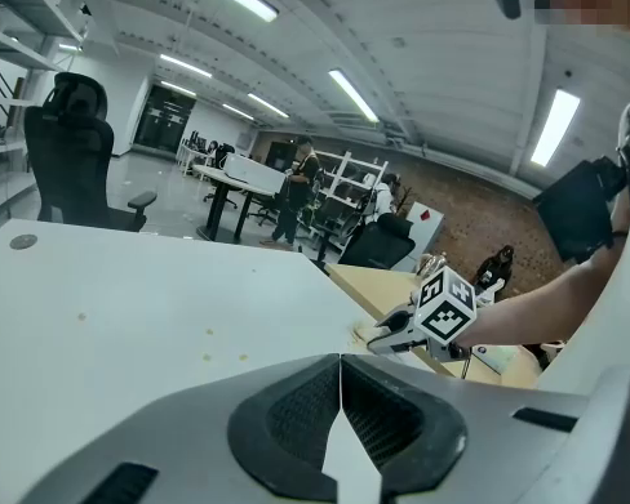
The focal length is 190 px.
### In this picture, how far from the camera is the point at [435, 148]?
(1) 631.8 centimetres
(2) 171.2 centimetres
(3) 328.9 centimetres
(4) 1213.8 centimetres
(3)

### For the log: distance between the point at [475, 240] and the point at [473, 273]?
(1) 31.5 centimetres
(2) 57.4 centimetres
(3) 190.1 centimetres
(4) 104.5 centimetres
(2)

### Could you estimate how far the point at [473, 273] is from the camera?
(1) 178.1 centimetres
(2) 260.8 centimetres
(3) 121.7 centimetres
(2)

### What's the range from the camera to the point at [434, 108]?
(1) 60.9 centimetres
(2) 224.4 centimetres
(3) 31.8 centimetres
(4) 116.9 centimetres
(2)

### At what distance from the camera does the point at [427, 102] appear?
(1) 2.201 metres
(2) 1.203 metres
(1)

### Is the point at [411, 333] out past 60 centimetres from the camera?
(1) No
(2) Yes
(1)

